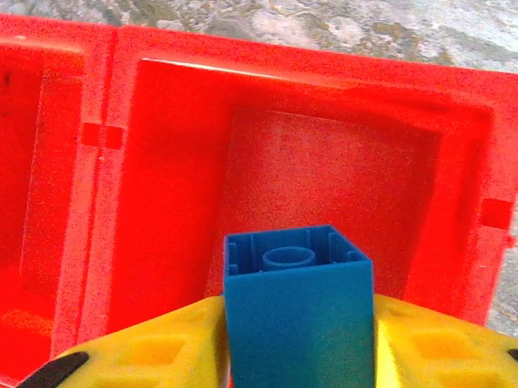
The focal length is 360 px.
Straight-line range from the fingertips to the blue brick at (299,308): 23 mm.
